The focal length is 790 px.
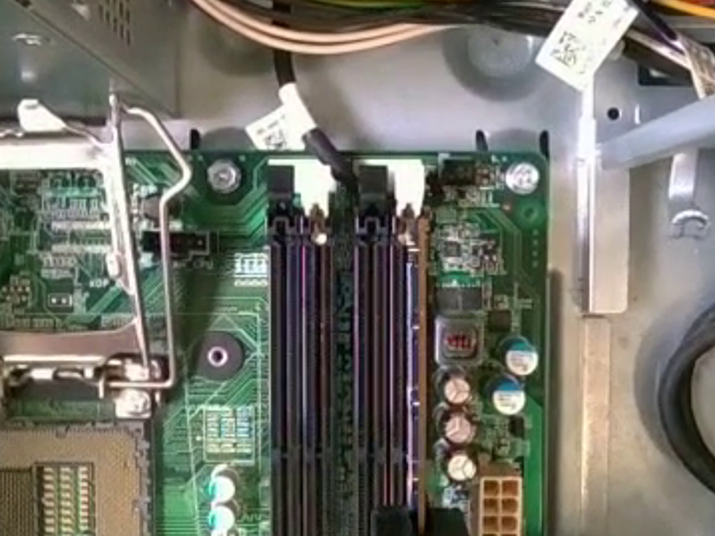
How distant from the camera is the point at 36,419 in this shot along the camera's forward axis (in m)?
0.190

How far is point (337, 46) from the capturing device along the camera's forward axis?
0.191 m

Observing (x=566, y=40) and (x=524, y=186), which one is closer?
(x=566, y=40)

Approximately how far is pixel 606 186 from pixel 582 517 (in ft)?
0.286

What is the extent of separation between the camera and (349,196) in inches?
7.11

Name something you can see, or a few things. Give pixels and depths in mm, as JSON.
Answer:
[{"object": "open processor socket", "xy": [64, 497], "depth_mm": 191}, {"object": "ram", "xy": [411, 373], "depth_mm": 182}]

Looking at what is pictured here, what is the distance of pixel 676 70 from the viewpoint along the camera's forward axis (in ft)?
0.621

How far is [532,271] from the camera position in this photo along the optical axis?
0.193 metres

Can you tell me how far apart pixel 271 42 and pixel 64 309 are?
81 mm

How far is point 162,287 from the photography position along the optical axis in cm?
18.7

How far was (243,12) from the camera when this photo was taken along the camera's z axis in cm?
18.3

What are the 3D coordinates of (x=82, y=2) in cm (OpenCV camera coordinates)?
(-4.6, -4.4, 13.3)

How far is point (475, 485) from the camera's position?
18.3 cm

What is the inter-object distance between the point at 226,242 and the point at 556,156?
86 mm

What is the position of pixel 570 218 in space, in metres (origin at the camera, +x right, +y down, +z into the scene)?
(0.054, -0.013, 0.200)

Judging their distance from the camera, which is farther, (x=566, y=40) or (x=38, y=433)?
(x=38, y=433)
